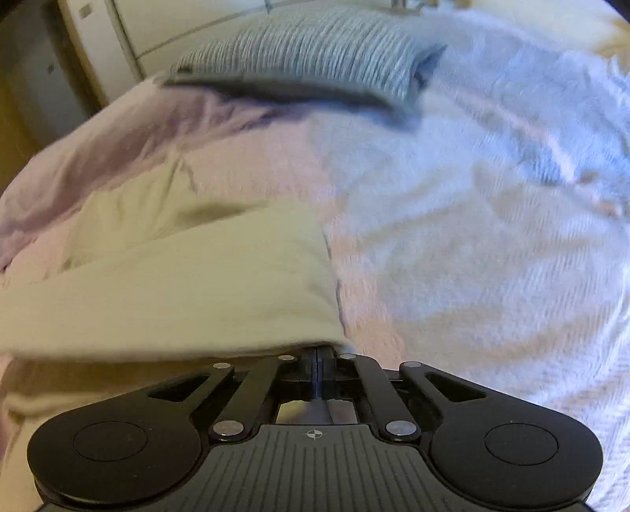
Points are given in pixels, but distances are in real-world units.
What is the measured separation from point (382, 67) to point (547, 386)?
30.8cm

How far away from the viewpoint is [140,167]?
37.1cm

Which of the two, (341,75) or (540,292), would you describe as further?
(341,75)

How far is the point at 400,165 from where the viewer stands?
0.25m

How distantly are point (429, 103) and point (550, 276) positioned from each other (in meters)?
0.24

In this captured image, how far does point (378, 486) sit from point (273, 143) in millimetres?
338

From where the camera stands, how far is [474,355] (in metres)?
0.14

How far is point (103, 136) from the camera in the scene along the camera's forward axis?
1.132 feet

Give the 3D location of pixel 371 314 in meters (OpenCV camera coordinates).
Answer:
(0.037, 0.028, 0.169)

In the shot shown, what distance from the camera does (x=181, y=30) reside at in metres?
1.16

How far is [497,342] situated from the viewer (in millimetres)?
134

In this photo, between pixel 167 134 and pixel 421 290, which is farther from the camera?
pixel 167 134

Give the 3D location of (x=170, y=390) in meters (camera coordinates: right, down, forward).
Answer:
(-0.038, 0.034, 0.069)

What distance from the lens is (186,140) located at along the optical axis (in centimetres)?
37.0

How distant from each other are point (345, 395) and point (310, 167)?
0.23 meters

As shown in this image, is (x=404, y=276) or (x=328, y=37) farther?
(x=328, y=37)

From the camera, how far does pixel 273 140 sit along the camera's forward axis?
1.063 feet

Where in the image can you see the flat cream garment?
[204, 283]
